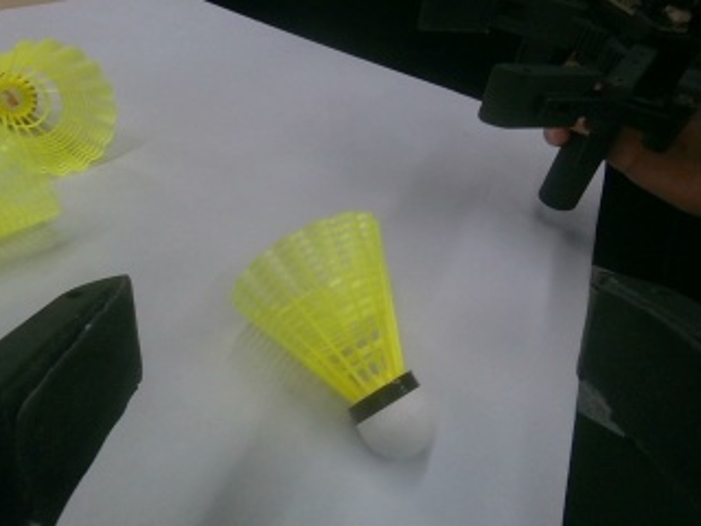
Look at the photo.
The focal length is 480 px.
Question: Is point (531, 246) out past 14 cm from the camera?
Answer: yes

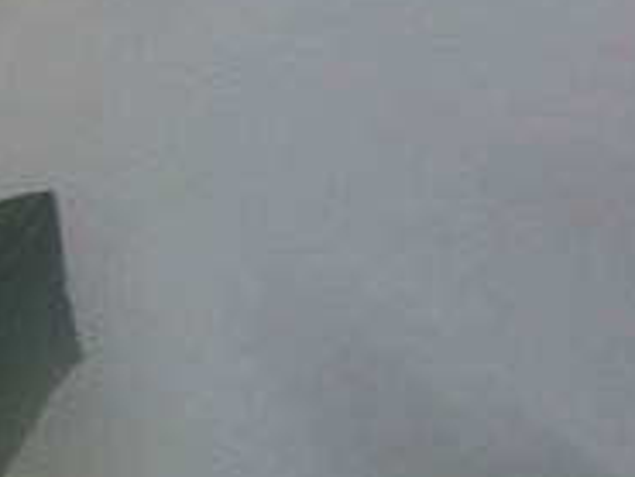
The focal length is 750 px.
Question: Is point (410, 84) out past 13 cm from the camera?
Answer: yes

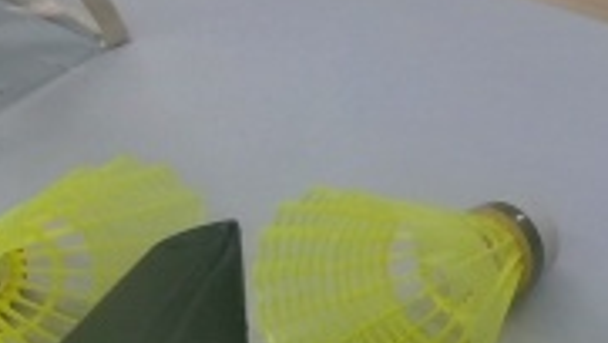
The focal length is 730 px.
Question: Is point (471, 297) out past 32 cm from the camera?
Answer: no

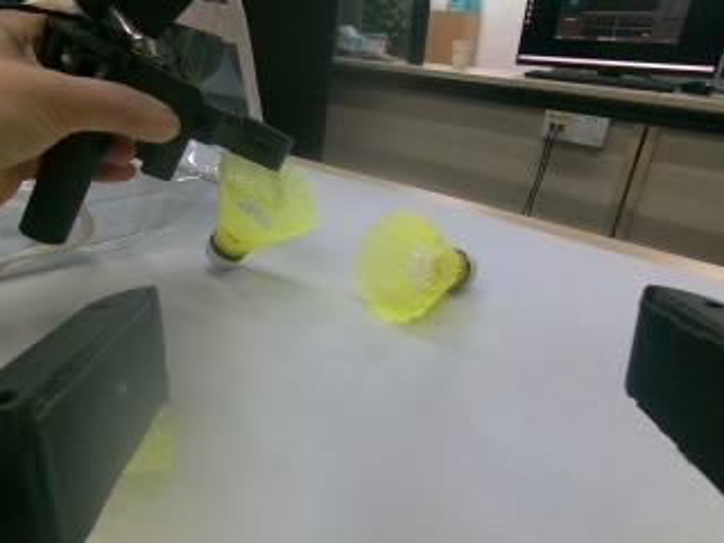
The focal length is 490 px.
Question: Is point (668, 234) out past 300 cm from the camera?
Answer: no

